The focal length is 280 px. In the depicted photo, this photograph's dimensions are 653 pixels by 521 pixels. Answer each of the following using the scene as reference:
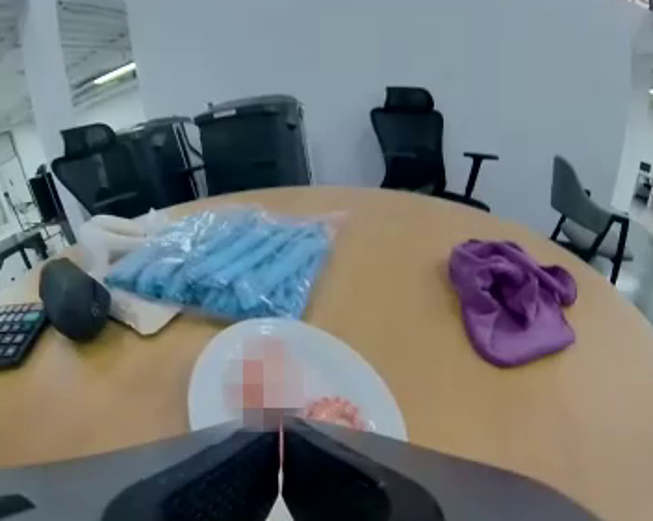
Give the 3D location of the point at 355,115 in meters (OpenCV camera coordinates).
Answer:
(0.213, -0.991, 1.837)

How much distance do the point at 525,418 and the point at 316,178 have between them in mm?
2027

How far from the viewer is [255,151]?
137.2 centimetres

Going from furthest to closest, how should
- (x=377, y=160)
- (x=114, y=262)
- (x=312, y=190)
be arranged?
(x=377, y=160)
(x=312, y=190)
(x=114, y=262)

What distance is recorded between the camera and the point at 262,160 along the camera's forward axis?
1.397 m

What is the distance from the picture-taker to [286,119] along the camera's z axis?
4.513ft

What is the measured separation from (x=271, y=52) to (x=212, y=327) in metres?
2.092

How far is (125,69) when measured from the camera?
2816 millimetres

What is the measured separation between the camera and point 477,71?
1.623 meters

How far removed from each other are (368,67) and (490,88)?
0.838 meters

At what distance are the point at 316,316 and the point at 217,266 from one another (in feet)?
0.373

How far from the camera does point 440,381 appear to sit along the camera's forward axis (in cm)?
20.0

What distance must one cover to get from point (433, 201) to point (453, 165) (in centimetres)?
158.1

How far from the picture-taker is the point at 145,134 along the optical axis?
4.592ft

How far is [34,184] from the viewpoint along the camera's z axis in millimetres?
1624

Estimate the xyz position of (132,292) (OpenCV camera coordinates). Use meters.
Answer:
(-0.218, 0.034, 0.270)

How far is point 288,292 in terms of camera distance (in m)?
0.262

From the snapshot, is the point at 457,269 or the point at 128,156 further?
the point at 128,156

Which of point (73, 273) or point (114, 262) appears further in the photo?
point (114, 262)

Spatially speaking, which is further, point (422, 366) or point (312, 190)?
point (312, 190)

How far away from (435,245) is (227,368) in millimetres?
332

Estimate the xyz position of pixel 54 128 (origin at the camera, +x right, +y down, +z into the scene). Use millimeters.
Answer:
(-1854, -984, 1335)

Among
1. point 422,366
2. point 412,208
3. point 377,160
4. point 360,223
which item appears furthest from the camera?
point 377,160
